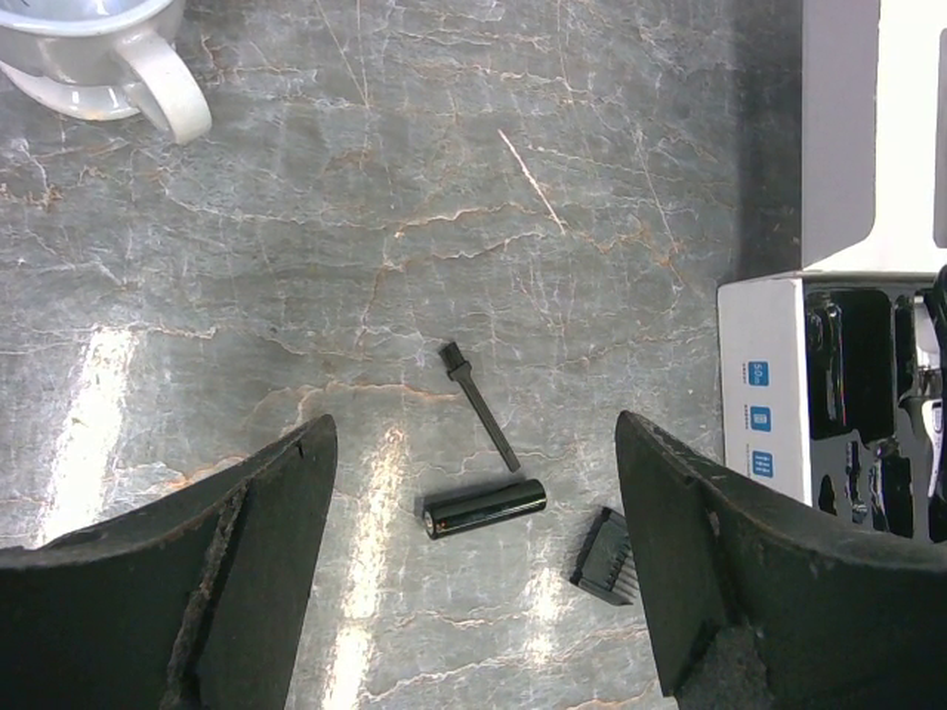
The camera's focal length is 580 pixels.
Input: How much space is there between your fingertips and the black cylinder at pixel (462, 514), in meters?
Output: 0.161 meters from the fingertips.
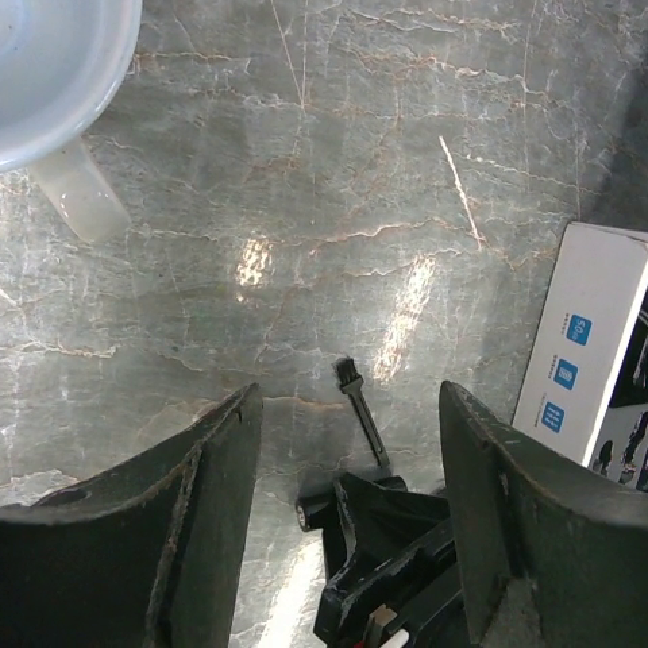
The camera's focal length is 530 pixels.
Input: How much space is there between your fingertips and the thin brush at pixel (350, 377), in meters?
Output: 0.138 meters from the fingertips.
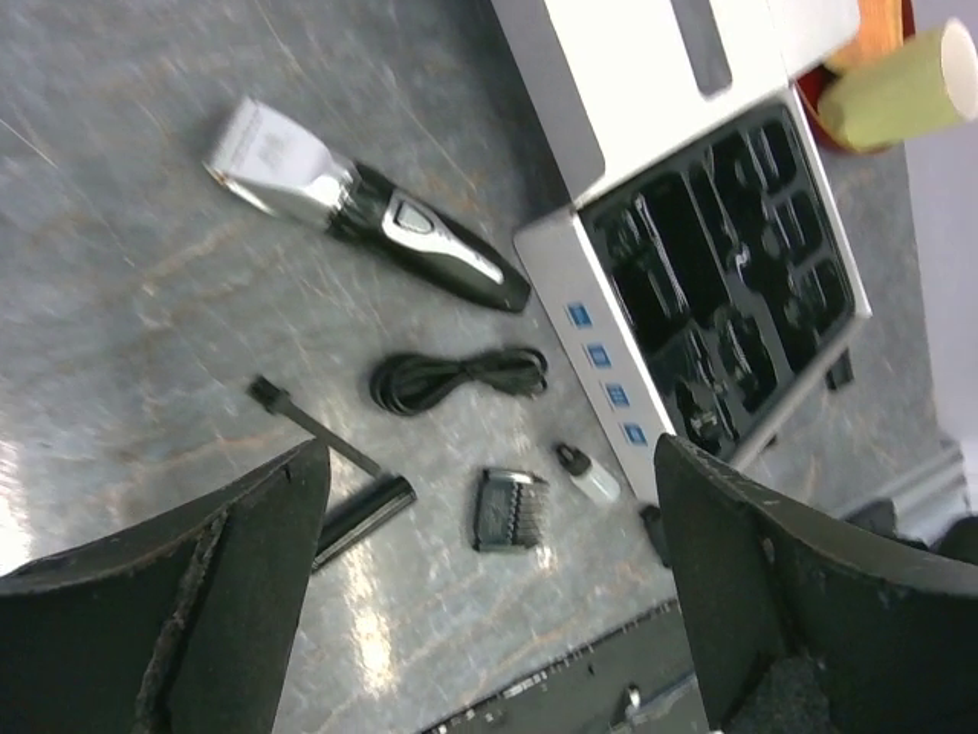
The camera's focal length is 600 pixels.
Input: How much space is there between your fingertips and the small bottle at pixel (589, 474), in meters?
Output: 0.252 meters from the fingertips.
